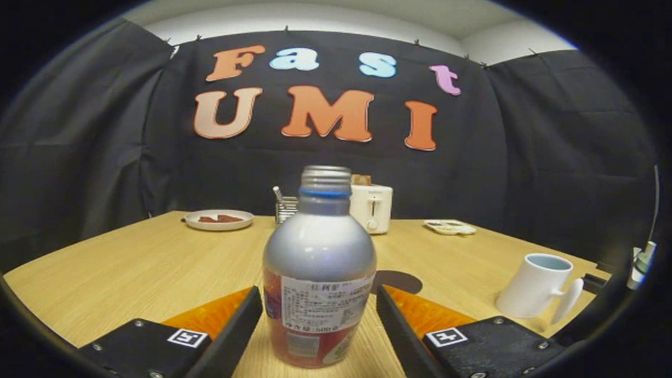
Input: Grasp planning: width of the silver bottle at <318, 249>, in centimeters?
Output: Approximately 6.5 cm.
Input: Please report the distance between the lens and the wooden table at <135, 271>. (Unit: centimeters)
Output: Approximately 29.0 cm.
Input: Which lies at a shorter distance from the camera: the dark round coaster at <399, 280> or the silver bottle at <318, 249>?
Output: The silver bottle.
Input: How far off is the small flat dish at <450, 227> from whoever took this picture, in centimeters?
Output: Approximately 71.7 cm.
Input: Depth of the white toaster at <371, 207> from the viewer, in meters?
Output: Approximately 0.656 m.
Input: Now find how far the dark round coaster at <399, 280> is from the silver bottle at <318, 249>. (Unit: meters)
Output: Approximately 0.288 m.
